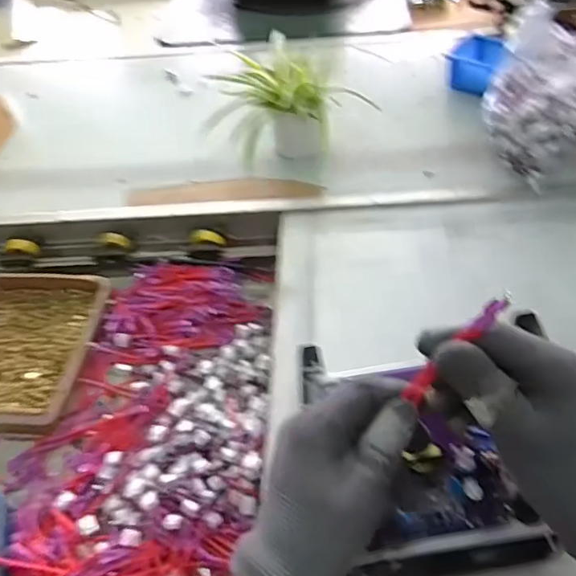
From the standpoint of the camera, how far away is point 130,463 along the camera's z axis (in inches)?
27.60

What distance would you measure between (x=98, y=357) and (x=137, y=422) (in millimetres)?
127

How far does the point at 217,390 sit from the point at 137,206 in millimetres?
339

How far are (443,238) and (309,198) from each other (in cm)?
22.4

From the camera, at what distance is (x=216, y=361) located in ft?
2.518

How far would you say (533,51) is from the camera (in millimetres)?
739

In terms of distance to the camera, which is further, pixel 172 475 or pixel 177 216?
pixel 177 216

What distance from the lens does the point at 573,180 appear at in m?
0.767

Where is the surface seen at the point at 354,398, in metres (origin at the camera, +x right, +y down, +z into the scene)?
(0.040, 0.062, 0.321)

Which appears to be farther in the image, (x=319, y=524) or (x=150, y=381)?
(x=150, y=381)

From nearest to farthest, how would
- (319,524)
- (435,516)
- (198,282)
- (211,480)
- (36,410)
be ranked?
1. (319,524)
2. (435,516)
3. (211,480)
4. (36,410)
5. (198,282)

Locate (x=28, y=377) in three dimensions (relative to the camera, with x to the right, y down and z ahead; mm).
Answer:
(-340, 112, 776)

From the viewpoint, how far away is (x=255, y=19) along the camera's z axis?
1384 millimetres

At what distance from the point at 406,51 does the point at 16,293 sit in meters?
0.829

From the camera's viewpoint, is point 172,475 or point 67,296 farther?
point 67,296

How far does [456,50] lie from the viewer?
977 millimetres

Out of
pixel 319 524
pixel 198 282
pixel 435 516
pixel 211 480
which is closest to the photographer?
pixel 319 524

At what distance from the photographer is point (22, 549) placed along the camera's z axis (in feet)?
2.130

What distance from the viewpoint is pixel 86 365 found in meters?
0.791

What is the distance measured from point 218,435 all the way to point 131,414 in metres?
0.124

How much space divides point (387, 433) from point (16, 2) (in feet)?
6.088

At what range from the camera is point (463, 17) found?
4.433 ft

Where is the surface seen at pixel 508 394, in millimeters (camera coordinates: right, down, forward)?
(121, 57, 293)
